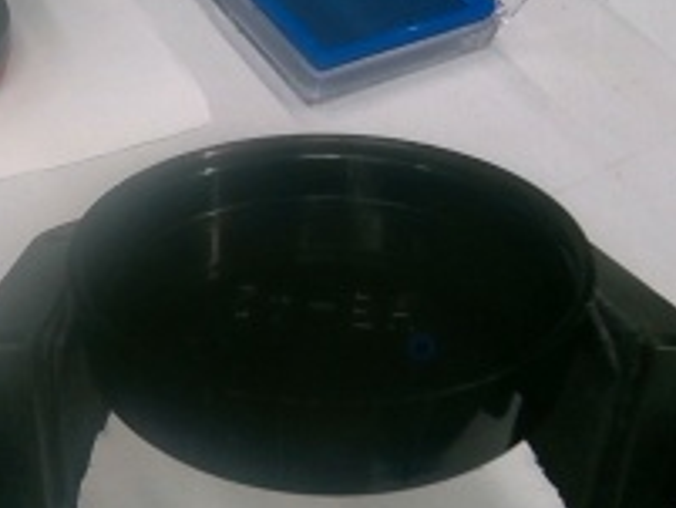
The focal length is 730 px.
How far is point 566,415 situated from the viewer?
0.301 ft

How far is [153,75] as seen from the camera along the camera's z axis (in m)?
0.23

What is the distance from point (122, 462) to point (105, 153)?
3.71 inches

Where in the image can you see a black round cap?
(334,304)

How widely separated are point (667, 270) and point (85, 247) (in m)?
0.20

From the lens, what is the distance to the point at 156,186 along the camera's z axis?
119mm

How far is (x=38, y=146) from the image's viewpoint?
20.5 centimetres

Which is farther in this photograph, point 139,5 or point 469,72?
point 469,72

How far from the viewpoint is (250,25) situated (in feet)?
0.82

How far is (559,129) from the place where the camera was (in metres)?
0.27

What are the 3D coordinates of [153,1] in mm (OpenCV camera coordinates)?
(-67, -91, 256)

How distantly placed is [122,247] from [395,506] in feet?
0.32

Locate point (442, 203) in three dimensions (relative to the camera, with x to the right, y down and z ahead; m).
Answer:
(0.018, -0.009, 0.131)

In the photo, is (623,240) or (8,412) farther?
(623,240)

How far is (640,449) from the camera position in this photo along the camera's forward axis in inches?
3.17

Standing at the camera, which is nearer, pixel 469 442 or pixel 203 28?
pixel 469 442

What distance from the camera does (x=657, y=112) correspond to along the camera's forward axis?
0.29 meters
